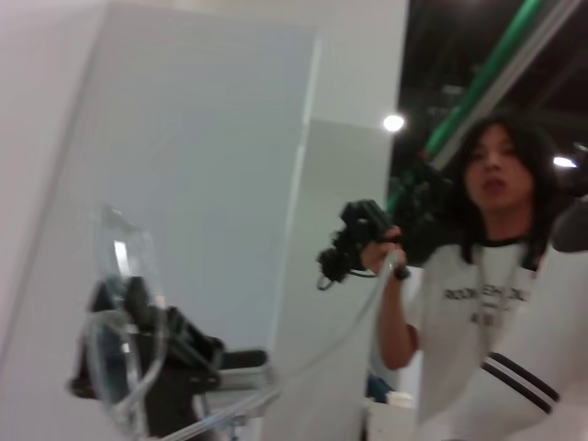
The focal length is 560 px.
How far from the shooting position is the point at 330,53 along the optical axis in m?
2.222

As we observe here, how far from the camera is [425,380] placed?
1.170m

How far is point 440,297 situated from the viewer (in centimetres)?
119.2

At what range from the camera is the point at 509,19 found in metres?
4.212

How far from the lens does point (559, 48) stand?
4390 millimetres

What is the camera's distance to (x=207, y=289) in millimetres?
891

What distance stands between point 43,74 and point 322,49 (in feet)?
5.074

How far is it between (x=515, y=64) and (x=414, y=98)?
5.269ft

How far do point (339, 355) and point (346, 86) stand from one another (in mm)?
1020

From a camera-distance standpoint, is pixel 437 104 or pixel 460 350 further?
pixel 437 104

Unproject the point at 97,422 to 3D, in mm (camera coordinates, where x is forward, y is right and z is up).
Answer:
(827, -279, -292)

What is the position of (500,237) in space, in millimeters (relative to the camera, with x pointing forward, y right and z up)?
(1145, 430, -29)

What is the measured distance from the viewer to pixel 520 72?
3.832 m

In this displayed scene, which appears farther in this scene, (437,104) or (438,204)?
(437,104)

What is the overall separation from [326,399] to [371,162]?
0.862 meters

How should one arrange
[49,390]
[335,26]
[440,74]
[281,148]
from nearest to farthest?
[49,390] < [281,148] < [335,26] < [440,74]

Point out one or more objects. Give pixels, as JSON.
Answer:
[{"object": "clear glasses", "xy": [124, 340]}]

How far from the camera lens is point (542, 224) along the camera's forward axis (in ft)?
3.646
